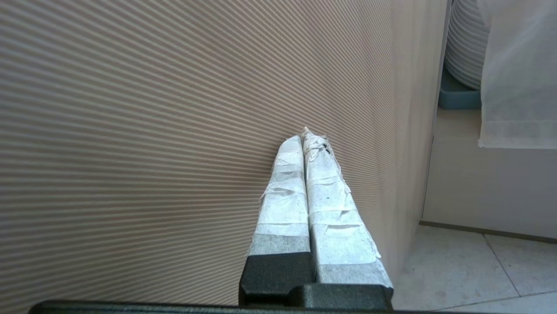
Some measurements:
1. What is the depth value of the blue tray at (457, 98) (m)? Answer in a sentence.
In this image, the depth of the blue tray at (457, 98) is roughly 0.500 m.
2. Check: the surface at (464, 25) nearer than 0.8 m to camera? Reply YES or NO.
YES
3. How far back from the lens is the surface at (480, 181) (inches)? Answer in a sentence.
Seen from the camera, the surface at (480, 181) lies at a depth of 22.7 in.
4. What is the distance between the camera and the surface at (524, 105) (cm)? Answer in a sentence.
From the lens, the surface at (524, 105) is about 44.5 cm away.
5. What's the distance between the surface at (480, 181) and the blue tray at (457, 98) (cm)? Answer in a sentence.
The straight-line distance between the surface at (480, 181) and the blue tray at (457, 98) is 20.0 cm.
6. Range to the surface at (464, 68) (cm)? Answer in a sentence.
Relative to the camera, the surface at (464, 68) sits at a depth of 48.5 cm.
